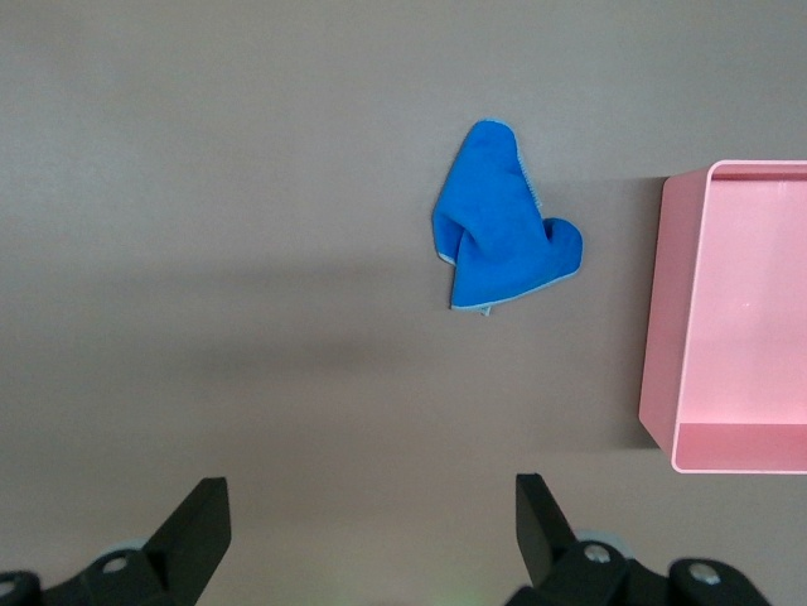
Gripper needs to face the blue cloth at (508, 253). What's the shift across and up/down?
Right 127 millimeters / up 73 millimeters
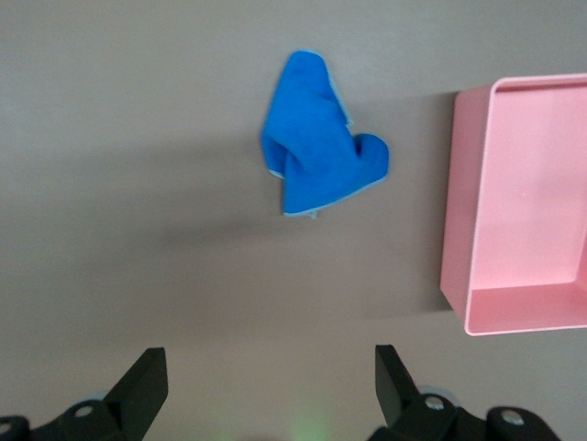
Gripper needs to face the blue cloth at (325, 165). What's the shift across and up/down?
Right 51 millimeters / up 97 millimeters
